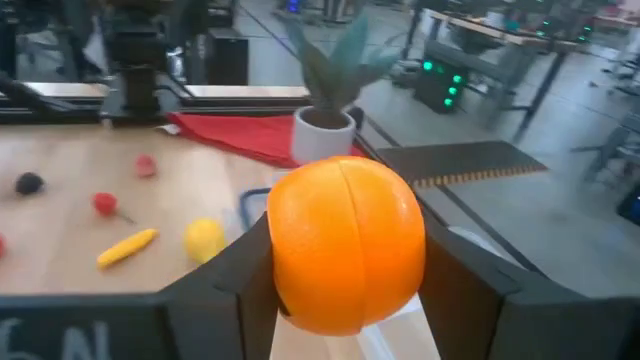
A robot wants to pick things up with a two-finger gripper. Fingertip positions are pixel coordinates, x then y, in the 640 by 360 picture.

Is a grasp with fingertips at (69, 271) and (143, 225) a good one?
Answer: No

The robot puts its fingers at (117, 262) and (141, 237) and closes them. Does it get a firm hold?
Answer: No

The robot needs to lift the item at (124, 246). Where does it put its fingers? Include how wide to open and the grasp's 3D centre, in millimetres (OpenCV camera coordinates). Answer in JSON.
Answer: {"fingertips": [[119, 239], [141, 258]], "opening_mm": 41, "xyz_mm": [-202, 75, 345]}

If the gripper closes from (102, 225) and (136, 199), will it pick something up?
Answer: No

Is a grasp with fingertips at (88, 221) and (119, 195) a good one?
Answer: Yes

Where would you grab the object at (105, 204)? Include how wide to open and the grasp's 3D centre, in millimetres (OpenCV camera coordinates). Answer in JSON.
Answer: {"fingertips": [[84, 214], [127, 203]], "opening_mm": 45, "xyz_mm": [-254, 35, 385]}

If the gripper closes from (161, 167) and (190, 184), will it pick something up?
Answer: No

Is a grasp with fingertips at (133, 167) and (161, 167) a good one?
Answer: Yes

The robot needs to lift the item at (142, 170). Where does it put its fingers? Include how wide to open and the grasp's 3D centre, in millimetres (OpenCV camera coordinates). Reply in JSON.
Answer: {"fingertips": [[128, 172], [163, 167]], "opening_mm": 45, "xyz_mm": [-245, -13, 459]}

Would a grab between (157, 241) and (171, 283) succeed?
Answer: No

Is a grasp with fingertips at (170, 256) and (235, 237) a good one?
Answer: Yes

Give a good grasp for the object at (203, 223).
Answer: [[175, 254], [235, 246]]

